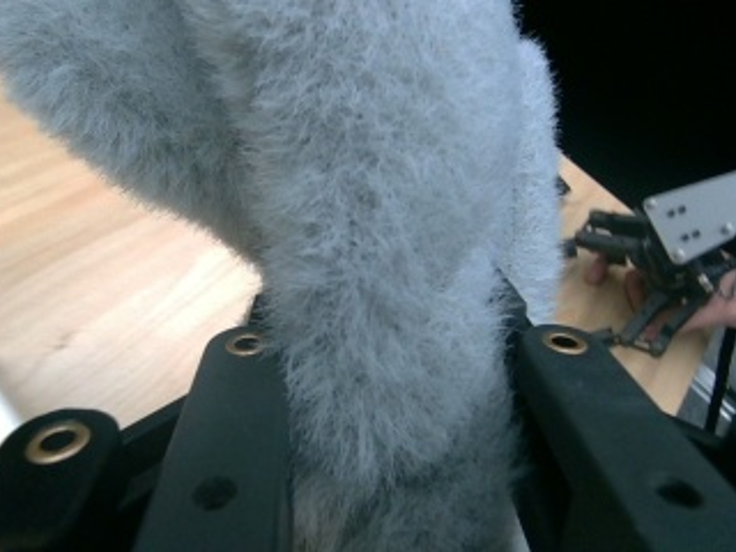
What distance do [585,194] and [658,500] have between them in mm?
570

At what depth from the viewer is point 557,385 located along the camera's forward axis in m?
0.07

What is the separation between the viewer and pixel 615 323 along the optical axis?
1.544ft

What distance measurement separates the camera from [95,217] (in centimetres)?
36.7

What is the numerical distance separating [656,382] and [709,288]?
4.39 inches

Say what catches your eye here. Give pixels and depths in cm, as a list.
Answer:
- grey mitten (364,231): 7.3 cm

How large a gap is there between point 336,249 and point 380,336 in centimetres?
1.4

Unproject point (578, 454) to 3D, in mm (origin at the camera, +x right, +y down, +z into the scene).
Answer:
(24, 21, 59)

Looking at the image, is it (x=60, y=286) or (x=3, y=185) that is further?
(x=3, y=185)

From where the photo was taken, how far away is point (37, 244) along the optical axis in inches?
13.48

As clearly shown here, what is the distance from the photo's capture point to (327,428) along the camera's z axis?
74 millimetres

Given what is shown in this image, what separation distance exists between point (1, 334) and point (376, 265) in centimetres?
33.1

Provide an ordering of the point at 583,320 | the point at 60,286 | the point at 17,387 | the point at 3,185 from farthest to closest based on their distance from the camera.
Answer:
the point at 583,320 > the point at 3,185 > the point at 60,286 > the point at 17,387

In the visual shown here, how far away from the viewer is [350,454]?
7.4cm

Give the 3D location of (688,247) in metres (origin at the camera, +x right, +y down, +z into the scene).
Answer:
(0.225, -0.020, 0.359)

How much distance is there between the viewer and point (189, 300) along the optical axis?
35.6 centimetres

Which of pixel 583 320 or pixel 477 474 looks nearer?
pixel 477 474

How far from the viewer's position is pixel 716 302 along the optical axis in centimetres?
39.9
